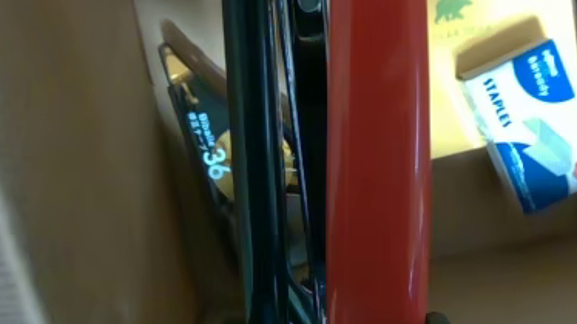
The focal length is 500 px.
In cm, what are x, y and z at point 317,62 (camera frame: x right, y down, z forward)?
(0.5, -1.5, 7.8)

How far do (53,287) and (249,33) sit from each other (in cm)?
6.2

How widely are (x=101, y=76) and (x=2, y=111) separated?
1.95 inches

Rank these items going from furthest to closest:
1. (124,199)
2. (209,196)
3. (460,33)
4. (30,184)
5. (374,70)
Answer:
(209,196), (460,33), (124,199), (30,184), (374,70)

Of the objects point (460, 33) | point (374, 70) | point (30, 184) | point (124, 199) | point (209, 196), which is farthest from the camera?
point (209, 196)

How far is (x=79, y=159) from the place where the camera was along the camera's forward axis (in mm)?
120

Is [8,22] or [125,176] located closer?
[8,22]

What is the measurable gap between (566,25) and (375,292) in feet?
0.455

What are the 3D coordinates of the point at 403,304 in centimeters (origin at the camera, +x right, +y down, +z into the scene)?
(1.6, 2.0, 6.9)

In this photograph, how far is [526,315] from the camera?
0.467 ft

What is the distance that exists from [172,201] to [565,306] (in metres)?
0.133

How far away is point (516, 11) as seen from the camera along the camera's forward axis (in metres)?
0.162

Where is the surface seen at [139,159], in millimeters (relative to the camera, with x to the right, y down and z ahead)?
(-46, -1, 159)

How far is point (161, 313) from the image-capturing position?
5.96 inches

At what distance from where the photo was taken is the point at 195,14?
179 millimetres

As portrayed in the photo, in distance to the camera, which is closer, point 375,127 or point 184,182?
point 375,127

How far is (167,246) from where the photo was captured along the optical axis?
0.561ft

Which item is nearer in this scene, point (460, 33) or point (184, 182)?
point (460, 33)

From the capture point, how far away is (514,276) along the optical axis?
167 millimetres

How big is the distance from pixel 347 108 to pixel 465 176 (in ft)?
0.440

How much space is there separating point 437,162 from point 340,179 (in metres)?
0.127

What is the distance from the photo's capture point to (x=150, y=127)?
0.572 ft

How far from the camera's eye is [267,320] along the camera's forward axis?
0.082 metres
